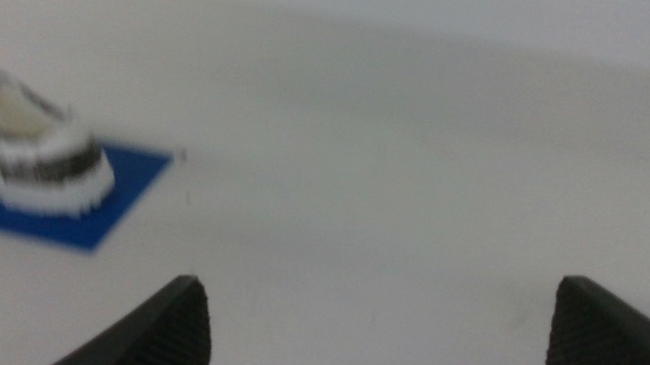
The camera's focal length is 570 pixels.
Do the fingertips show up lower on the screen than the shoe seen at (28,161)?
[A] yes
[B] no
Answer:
[A] yes
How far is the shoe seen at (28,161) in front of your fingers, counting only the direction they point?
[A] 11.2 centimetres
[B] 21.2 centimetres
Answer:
[B] 21.2 centimetres
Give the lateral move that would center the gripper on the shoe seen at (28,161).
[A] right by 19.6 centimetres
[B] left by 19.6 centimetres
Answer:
[B] left by 19.6 centimetres
